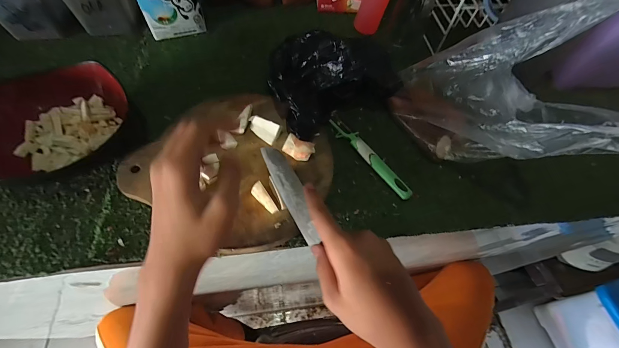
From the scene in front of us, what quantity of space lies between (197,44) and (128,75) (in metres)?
0.131

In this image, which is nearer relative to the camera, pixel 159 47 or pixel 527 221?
pixel 527 221

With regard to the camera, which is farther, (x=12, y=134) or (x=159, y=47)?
(x=159, y=47)

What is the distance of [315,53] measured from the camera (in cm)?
38.9

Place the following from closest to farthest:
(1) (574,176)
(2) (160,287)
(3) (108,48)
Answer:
1. (2) (160,287)
2. (1) (574,176)
3. (3) (108,48)

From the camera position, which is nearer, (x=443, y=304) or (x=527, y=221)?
(x=527, y=221)

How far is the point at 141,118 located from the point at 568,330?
1.600 metres

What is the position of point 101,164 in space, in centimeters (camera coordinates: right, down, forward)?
(-28.2, -1.3, 39.0)

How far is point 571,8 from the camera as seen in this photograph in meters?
0.276

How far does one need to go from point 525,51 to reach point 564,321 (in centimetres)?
133.3

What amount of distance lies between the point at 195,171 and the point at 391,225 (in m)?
0.249

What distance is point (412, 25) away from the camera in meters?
0.582

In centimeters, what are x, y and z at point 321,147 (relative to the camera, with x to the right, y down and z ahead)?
(1.7, -3.6, 40.2)

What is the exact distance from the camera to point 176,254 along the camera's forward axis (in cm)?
22.1

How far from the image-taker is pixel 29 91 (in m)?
0.350

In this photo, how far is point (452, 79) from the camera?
0.364 metres

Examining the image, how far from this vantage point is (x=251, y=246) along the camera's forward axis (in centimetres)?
32.6

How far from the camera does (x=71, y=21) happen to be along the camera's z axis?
511 millimetres

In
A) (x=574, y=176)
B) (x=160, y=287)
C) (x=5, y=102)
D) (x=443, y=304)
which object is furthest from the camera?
(x=443, y=304)

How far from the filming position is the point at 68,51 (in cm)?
51.1

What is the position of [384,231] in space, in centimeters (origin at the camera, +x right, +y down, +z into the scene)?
(9.5, 7.2, 36.3)

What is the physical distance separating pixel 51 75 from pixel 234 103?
0.231m

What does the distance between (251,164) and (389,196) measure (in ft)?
0.631
